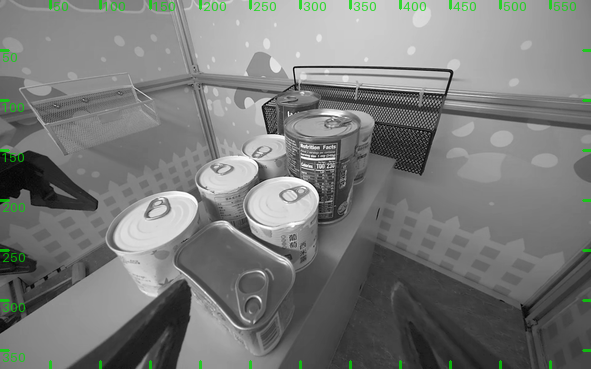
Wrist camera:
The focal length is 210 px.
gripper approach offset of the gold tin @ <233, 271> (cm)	4.9
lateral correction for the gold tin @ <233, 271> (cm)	left 4.2
